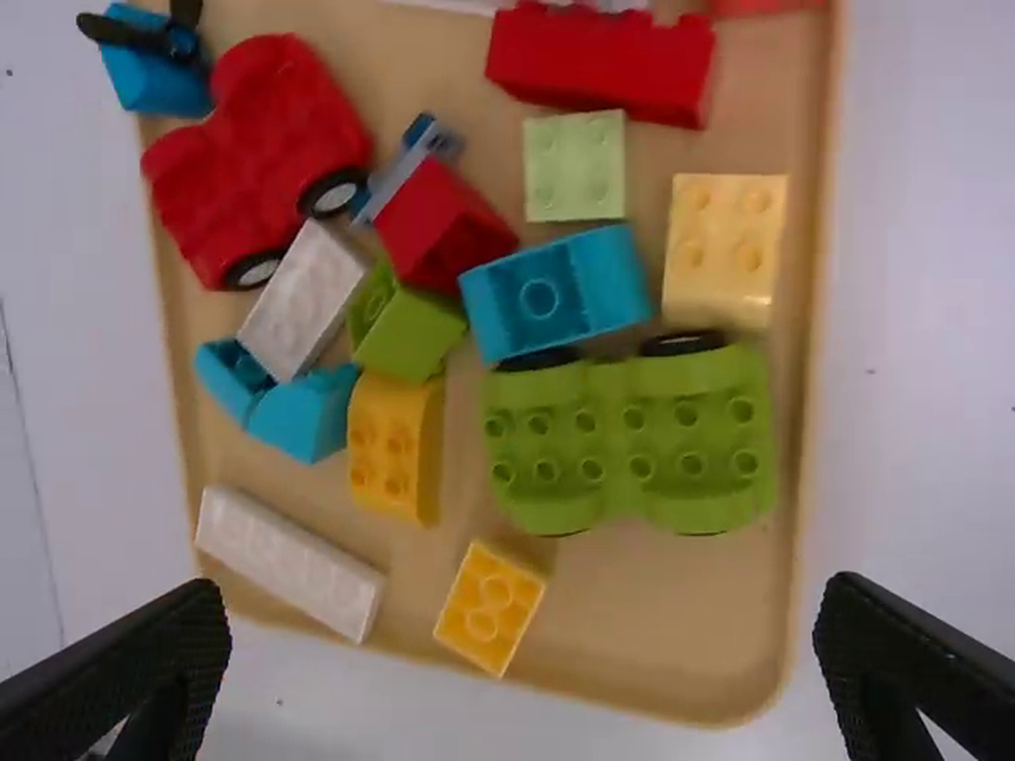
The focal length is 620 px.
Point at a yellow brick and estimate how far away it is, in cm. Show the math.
Pixel: (727, 217)
Edges: (717, 324), (731, 174)
Size in the image = √((731 − 717)² + (324 − 174)²) = 151 px
Actual size ≈ 4.4 cm
Distance = focal length × actual size / size in the image = 620 × 4.4 / 151 = 18.1 cm
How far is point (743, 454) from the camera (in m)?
0.19
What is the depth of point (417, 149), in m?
0.21
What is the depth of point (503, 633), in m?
0.23
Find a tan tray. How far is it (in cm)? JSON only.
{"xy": [657, 625], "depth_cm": 23.5}
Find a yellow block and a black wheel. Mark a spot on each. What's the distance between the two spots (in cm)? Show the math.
Yellow block: pixel (397, 416), depth ≈ 23.3 cm
Black wheel: pixel (333, 191), depth ≈ 22.8 cm
Gap across the image ≈ 8.6 cm
Depth gap = 23.3 − 22.8 = 0.5 cm
Straight-line distance = √(gap across the image² + depth gap²) = √(8.6² + 0.5²) = 8.6 cm
